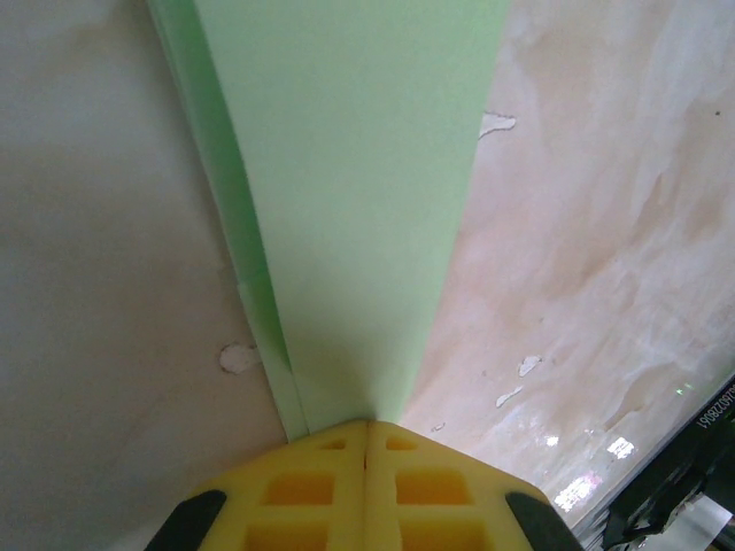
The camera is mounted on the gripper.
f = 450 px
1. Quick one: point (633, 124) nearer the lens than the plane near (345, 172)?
Nope
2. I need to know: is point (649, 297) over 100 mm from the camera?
Yep
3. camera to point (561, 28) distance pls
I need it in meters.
0.077 m
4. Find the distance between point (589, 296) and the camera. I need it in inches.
4.9 in
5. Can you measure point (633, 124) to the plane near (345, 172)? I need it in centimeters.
7.8 cm
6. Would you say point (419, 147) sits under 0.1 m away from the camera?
Yep
